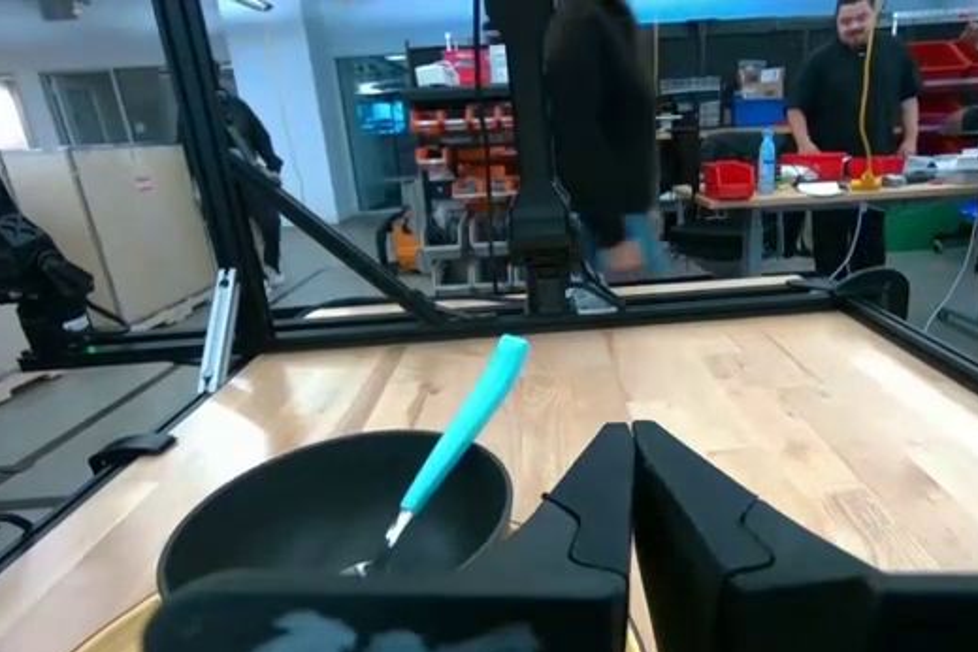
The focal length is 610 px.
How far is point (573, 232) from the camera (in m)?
0.711
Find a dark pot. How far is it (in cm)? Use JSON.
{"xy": [298, 517], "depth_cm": 31.8}
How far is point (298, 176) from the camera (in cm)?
486.5
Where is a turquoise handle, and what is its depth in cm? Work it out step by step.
Position in the image: (504, 368)
Endpoints: (413, 514), (521, 339)
Span in pixels = sqrt((521 - 413)**2 + (514 - 339)**2) = 206 px
True span ~ 10.6 cm
Distance from the camera = focal length * true span / span in pixels = 610 * 10.6 / 206 = 31.4 cm
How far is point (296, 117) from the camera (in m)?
4.736
